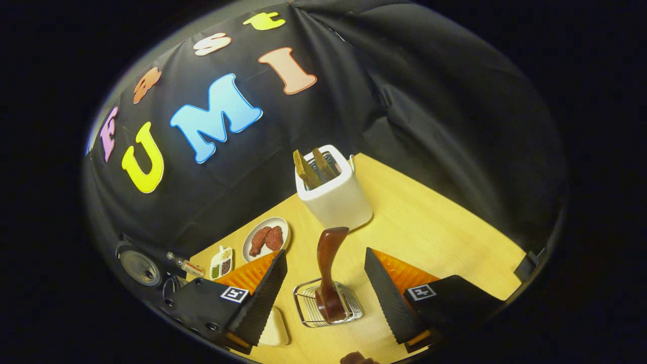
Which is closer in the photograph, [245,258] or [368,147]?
[245,258]

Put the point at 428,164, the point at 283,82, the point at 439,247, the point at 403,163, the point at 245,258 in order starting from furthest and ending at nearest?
1. the point at 403,163
2. the point at 428,164
3. the point at 283,82
4. the point at 245,258
5. the point at 439,247

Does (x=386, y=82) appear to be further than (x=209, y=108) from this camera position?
Yes

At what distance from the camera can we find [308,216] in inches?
19.75

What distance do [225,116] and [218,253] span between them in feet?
2.181

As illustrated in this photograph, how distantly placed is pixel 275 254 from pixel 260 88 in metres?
0.698

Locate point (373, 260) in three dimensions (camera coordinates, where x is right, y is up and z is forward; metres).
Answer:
(0.042, -0.073, 0.123)

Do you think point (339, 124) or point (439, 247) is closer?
point (439, 247)

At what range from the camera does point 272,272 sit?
10.1cm

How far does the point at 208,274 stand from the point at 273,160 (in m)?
0.656

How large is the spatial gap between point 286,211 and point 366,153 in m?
0.521

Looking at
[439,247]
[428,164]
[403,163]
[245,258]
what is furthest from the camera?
[403,163]

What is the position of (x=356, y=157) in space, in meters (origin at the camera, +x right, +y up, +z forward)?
(0.135, 0.131, 0.661)

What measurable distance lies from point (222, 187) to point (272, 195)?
0.770 feet

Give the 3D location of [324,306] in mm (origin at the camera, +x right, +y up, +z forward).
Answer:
(0, -185, 162)

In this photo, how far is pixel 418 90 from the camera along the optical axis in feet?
1.577

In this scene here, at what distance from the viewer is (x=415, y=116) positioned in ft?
1.880

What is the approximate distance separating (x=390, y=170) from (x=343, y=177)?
273mm

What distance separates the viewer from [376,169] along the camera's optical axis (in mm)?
532

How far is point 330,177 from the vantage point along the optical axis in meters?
0.312

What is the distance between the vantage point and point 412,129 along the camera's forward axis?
61.1 cm

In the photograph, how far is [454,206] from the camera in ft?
0.916

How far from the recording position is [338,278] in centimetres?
28.9
